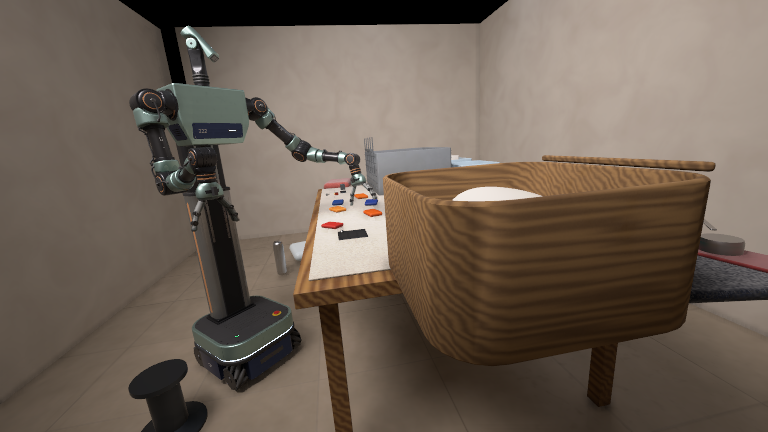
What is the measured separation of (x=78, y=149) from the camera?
7.169 feet

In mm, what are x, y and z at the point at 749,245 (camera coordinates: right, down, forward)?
(1973, 159, 1641)

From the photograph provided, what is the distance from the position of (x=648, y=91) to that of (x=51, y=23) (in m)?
4.09

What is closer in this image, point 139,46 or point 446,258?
point 446,258

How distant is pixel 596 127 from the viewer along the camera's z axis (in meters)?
2.49

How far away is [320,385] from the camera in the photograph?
4.936ft

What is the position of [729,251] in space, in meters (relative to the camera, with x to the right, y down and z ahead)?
(0.921, 0.095, 0.810)

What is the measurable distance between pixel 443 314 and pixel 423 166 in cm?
190.6

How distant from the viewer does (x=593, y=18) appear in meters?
2.41

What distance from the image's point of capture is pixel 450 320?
1.807 ft

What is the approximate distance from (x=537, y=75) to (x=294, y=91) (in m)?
2.81

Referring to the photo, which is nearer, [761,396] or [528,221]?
[528,221]

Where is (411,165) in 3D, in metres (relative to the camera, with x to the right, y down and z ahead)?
(0.212, -0.390, 2.349)

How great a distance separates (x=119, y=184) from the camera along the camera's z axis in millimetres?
2566

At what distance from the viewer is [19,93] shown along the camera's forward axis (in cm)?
180.5

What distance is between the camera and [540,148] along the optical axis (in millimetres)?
3177

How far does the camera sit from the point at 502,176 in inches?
43.86

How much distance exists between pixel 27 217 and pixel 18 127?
1.736 feet

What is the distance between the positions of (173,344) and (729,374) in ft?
9.72

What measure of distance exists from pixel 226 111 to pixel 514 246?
4.678ft

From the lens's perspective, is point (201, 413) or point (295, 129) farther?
point (295, 129)

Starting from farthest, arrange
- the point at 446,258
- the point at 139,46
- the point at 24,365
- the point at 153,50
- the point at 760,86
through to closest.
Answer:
the point at 153,50 → the point at 139,46 → the point at 24,365 → the point at 760,86 → the point at 446,258

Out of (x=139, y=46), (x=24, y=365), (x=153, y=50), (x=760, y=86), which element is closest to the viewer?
(x=760, y=86)
